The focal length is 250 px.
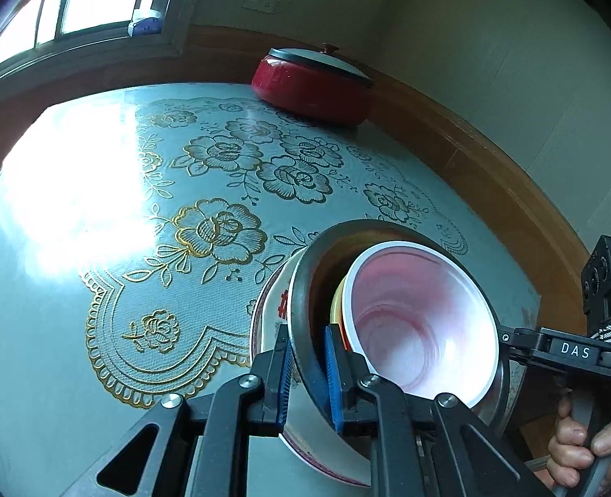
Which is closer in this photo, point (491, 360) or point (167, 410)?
point (167, 410)

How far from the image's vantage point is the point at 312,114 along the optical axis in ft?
1.780

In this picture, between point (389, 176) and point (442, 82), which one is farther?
point (442, 82)

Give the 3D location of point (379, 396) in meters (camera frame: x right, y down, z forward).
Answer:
(0.023, 0.045, 0.066)

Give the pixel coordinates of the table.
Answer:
(62, 349)

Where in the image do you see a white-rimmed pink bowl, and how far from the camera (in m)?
[417, 320], 0.167 m

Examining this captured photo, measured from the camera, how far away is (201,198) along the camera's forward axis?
0.854ft

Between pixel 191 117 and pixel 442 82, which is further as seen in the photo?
pixel 442 82

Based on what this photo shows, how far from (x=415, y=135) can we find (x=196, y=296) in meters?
1.475

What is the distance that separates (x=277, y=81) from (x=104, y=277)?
21.31 inches

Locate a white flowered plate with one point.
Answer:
[268,307]

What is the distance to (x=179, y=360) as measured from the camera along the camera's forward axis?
14.6 centimetres

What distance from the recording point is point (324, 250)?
145 mm

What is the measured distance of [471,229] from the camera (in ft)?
1.551

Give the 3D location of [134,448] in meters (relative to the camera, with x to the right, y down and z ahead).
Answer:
(-0.047, 0.053, 0.040)

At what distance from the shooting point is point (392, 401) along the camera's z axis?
0.205ft

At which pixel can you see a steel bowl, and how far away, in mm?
(351, 230), 163 mm

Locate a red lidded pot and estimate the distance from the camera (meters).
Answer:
(313,89), 0.498 meters

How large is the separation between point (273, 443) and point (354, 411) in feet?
0.348

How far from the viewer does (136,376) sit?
0.126 m

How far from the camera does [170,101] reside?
43.8cm

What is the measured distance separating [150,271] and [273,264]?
0.112 meters
